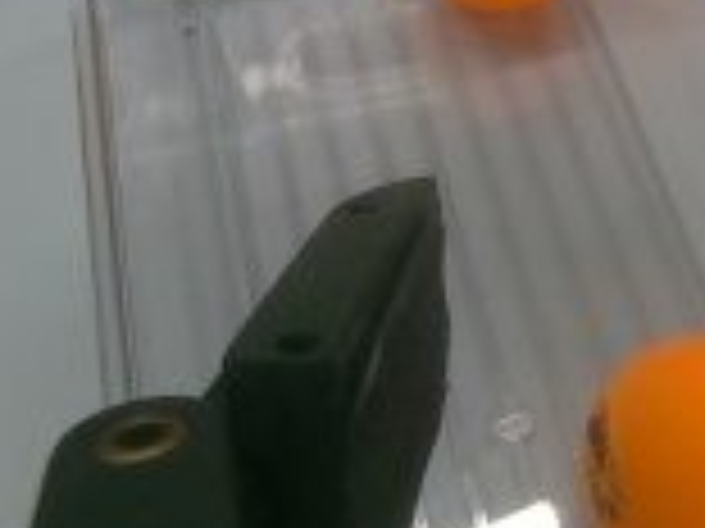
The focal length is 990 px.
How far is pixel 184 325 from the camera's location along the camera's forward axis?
0.204 metres

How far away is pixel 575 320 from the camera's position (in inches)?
7.64

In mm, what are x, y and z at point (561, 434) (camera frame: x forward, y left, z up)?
(184, -39, -32)

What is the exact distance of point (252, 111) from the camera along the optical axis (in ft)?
0.737

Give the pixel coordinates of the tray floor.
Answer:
(529, 316)

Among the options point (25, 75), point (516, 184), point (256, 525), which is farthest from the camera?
point (25, 75)

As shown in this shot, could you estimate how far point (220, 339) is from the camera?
0.202 metres

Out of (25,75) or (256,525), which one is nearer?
(256,525)

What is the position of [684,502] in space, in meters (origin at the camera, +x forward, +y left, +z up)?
(0.142, -0.049, -0.036)

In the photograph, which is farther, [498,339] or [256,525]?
[498,339]

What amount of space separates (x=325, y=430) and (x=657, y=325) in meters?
0.134

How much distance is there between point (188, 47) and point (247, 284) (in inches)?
2.43

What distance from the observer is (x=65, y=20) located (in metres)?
0.245

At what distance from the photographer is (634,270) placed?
197mm

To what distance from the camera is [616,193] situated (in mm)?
205

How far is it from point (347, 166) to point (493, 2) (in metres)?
0.048

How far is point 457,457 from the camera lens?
0.610 ft

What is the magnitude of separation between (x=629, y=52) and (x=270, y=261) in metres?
0.095
